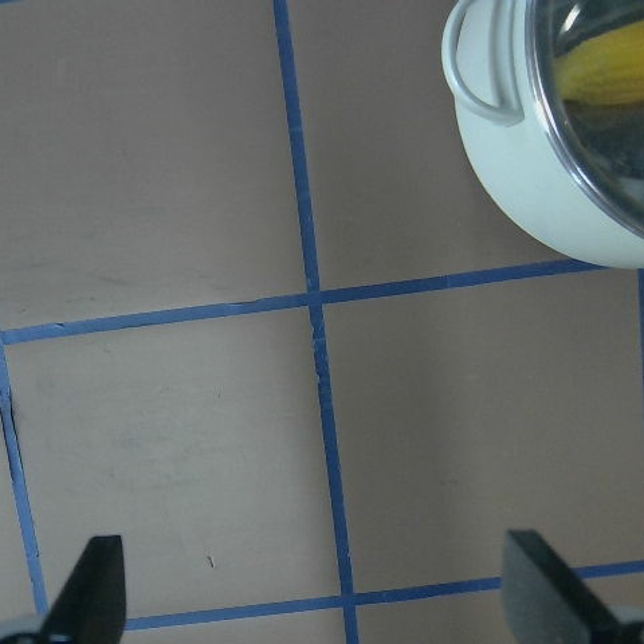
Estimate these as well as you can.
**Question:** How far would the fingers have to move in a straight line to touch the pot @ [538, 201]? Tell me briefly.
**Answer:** Measured from the fingertips, the pot @ [538, 201] is 27.7 cm away.

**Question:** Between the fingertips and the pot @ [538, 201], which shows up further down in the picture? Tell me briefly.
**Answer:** In the picture, the fingertips appear further down.

